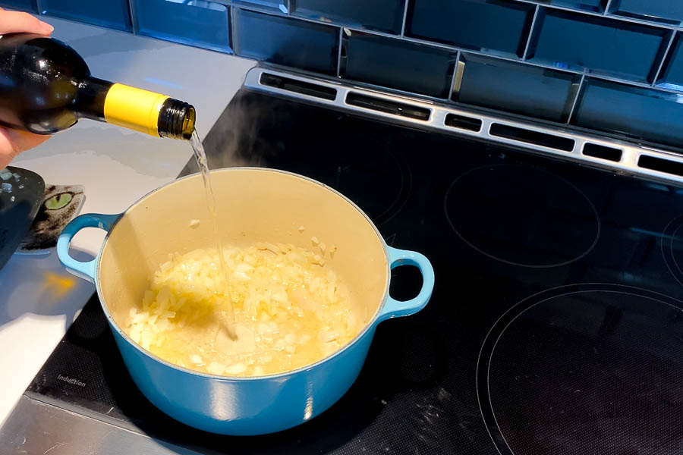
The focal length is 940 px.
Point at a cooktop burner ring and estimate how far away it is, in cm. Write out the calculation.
Position in the image: (535, 208)
Edges: (445, 196), (599, 235)
Size in the image = sqrt((599 - 445)^2 + (235 - 196)^2) = 159 px
Physical size: about 16.0 cm
Distance = focal length * physical size / size in the image = 940 * 16.0 / 159 = 94.6 cm
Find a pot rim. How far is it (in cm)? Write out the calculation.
Position in the image: (245, 378)
Edges: (95, 287), (388, 280)
Size in the image = sqrt((388 - 95)^2 + (287 - 280)^2) = 293 px
Physical size: about 22.7 cm
Distance = focal length * physical size / size in the image = 940 * 22.7 / 293 = 72.8 cm
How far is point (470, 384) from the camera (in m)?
0.811
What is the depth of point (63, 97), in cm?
76.6
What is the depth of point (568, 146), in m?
1.023
